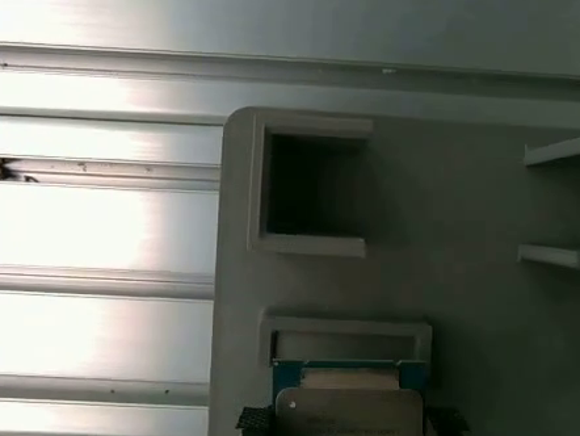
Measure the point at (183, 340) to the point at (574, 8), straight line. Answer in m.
0.187
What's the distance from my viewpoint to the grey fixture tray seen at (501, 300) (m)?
0.181
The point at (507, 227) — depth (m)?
0.180
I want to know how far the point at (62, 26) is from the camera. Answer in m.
0.188
